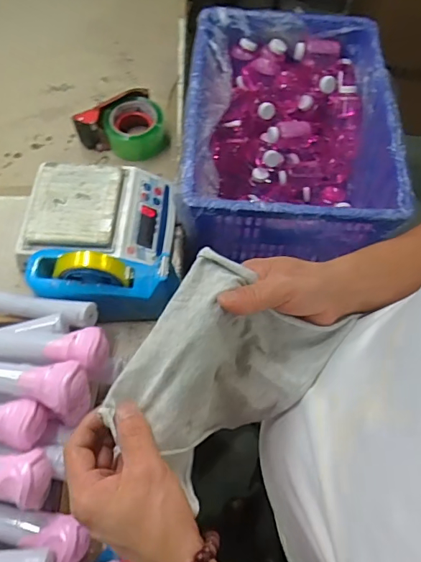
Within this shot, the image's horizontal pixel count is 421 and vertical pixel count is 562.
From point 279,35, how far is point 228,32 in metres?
0.107

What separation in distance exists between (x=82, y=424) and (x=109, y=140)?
59.4 cm

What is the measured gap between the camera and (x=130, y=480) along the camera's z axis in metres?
0.309

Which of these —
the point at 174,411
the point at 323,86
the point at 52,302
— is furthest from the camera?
the point at 323,86

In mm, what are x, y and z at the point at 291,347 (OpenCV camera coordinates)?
(70, 57, 393)

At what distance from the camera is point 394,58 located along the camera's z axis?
1.512m

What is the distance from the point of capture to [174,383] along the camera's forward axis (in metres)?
0.340

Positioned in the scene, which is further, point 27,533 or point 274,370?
point 27,533

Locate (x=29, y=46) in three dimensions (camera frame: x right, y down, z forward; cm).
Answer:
(-38.2, -49.7, 95.9)

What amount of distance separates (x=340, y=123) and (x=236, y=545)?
105.7cm

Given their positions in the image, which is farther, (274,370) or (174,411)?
(274,370)

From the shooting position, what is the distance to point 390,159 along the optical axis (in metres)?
0.742

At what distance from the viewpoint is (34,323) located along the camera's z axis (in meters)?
0.563

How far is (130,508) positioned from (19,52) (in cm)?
94.2

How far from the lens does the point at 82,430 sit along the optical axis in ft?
1.117

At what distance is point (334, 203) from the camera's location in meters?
0.931

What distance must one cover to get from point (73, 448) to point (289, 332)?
0.191 meters

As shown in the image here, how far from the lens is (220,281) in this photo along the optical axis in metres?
0.357

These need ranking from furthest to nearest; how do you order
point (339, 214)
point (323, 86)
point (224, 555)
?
point (224, 555)
point (323, 86)
point (339, 214)

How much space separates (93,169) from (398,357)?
565 millimetres

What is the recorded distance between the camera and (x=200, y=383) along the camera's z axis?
0.342m

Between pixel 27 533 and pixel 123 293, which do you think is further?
pixel 123 293

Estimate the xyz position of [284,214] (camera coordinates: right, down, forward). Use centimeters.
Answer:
(11.1, -10.0, 68.0)
